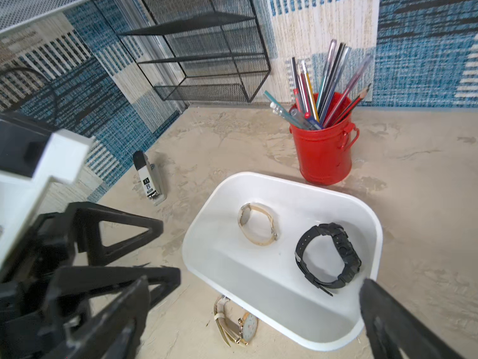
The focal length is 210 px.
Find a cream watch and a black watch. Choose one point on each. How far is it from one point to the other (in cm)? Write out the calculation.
Cream watch: at (240, 332), depth ≈ 27.7 cm
Black watch: at (331, 229), depth ≈ 28.3 cm
Difference in the image plane ≈ 17.2 cm
Depth difference = 28.3 − 27.7 = 0.6 cm
Straight-line distance = √(difference in the image plane² + depth difference²) = √(17.2² + 0.6²) = 17.2 cm
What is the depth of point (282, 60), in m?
0.535
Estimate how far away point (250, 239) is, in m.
0.352
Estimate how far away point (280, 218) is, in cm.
36.3
